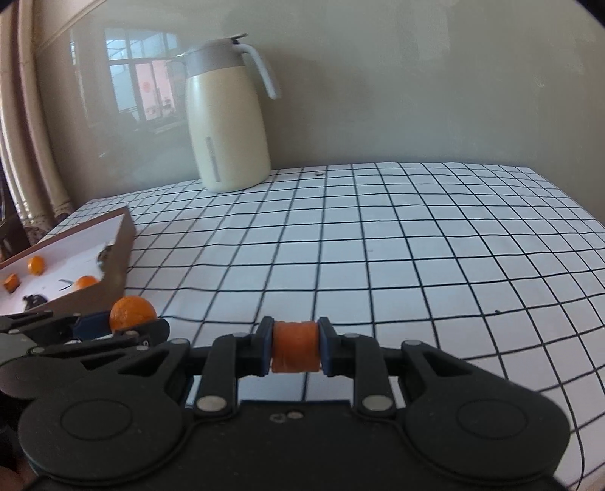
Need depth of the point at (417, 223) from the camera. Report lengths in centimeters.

around 31.2 cm

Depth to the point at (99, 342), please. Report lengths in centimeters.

around 11.9 cm

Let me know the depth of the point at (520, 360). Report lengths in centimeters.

around 14.4 cm

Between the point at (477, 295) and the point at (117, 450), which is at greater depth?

the point at (477, 295)

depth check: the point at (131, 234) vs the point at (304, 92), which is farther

the point at (304, 92)

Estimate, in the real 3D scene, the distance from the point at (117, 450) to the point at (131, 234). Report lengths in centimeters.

around 39.2 cm

